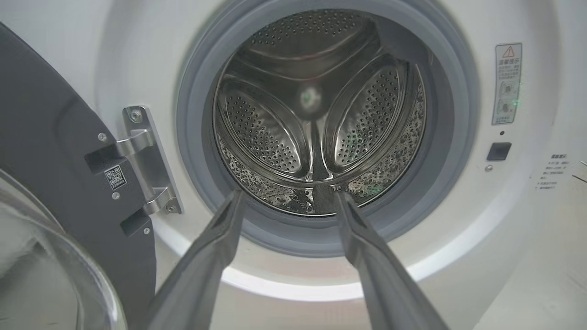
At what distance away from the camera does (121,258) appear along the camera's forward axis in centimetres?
22.4

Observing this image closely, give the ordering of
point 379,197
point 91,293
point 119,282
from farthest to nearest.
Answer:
point 379,197 → point 119,282 → point 91,293

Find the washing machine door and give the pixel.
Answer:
(41, 151)

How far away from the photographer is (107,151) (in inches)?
8.27

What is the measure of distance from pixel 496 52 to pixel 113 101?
14.87 inches

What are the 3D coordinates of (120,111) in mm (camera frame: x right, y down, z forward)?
(-185, -73, 235)

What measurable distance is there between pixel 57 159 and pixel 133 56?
11.8 centimetres

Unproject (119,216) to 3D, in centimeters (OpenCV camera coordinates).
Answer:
(-17.4, 3.8, 22.0)

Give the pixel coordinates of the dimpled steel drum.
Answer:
(317, 115)

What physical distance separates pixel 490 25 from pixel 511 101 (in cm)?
7.8

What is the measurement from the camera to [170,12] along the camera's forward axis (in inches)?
7.64

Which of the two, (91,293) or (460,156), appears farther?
(460,156)

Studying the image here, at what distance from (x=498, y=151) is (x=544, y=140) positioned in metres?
0.04

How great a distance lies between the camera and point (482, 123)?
0.749 ft

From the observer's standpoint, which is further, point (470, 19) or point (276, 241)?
point (276, 241)

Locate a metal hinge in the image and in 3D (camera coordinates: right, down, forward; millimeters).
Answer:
[146, 161], at (-176, -21, 266)

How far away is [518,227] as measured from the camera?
0.28 m

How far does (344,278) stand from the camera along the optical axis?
1.157ft

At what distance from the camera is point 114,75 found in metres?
0.22

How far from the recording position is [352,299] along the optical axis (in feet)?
1.20
